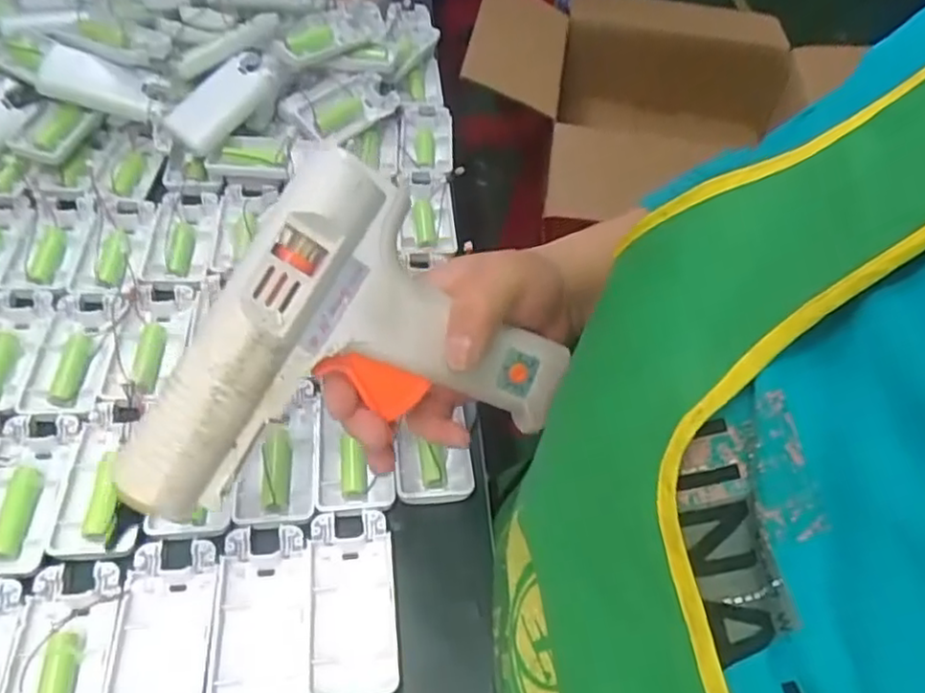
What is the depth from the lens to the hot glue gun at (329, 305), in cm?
31.5
